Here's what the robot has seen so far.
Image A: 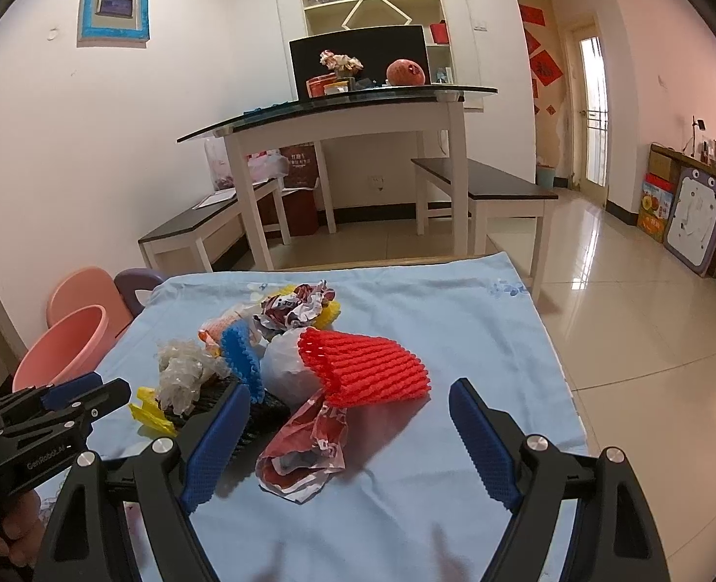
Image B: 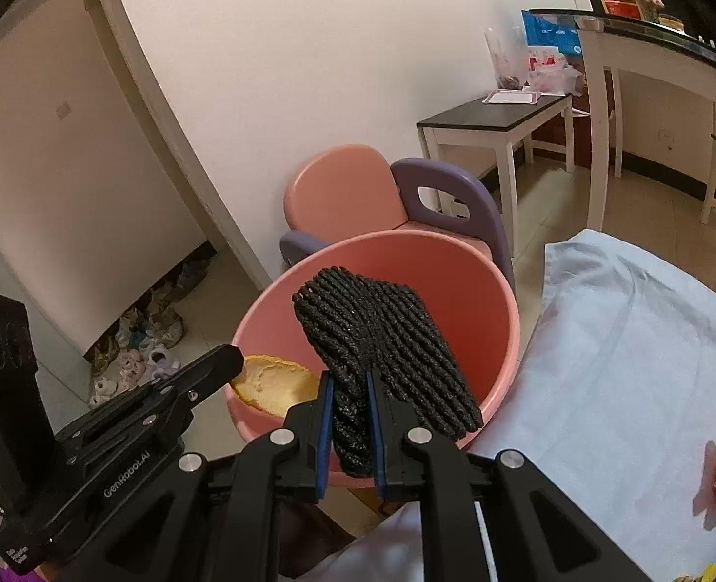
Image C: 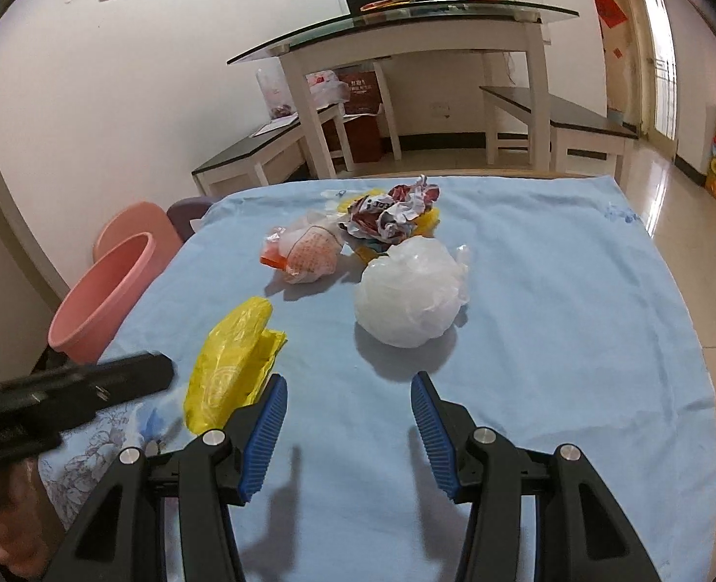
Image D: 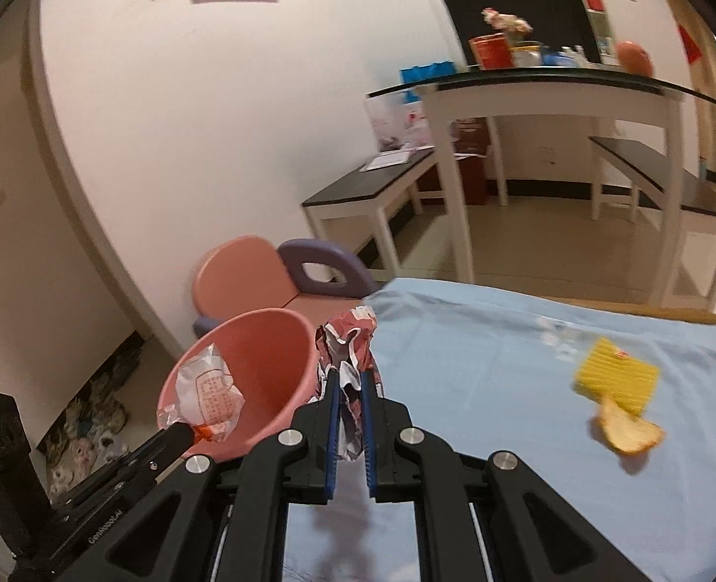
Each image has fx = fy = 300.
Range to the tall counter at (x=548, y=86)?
Approx. 417 millimeters.
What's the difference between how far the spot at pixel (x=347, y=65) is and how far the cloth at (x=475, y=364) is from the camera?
Approx. 924 millimeters.
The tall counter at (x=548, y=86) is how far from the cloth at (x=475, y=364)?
Approx. 592 millimeters.
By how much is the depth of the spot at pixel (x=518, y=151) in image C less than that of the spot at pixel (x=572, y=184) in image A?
1038 millimeters.
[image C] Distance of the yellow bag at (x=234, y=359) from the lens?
Approx. 155 millimeters.
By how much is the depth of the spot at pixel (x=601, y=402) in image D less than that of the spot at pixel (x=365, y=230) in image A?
1699 millimeters.
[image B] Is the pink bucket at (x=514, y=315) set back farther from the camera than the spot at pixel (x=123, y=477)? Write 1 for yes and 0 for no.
1
